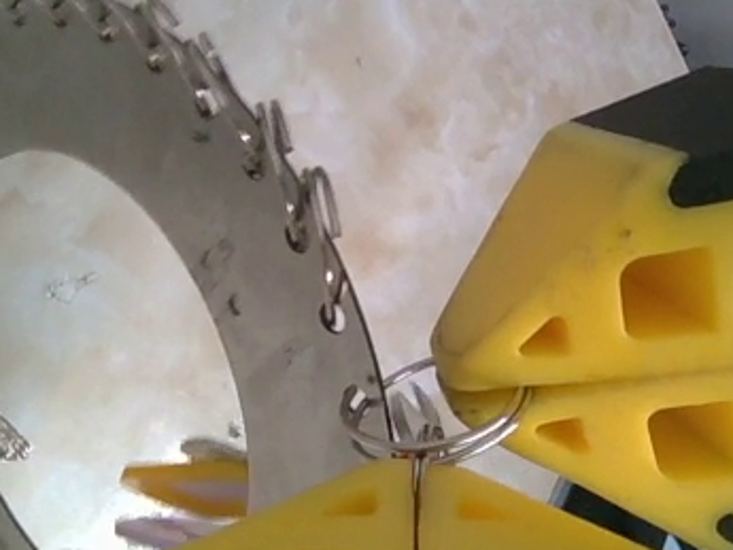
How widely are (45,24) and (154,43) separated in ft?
0.087

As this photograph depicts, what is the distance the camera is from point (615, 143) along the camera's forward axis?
0.325 feet

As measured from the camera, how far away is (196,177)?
0.124 meters

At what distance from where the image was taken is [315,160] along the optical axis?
1.027 ft

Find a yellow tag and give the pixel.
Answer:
(181, 487)

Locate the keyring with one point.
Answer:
(64,88)

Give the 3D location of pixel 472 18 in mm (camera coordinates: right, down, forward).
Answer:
(51, -124, 392)

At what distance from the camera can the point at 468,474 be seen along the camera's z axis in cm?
8.9

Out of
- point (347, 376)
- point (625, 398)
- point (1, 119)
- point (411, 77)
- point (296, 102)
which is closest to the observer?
point (625, 398)

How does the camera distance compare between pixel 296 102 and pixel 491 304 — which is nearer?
pixel 491 304

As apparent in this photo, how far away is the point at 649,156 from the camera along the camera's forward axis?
9.0cm

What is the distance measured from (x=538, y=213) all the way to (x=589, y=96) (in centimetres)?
38.2

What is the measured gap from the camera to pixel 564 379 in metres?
0.098

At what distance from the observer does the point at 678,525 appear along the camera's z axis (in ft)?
0.333

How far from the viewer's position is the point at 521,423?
0.101 m

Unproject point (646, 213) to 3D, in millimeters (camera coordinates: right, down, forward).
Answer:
(30, -7, 89)

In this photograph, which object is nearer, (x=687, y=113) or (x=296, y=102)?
(x=687, y=113)

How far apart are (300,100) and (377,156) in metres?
0.042

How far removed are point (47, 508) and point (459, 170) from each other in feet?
0.712
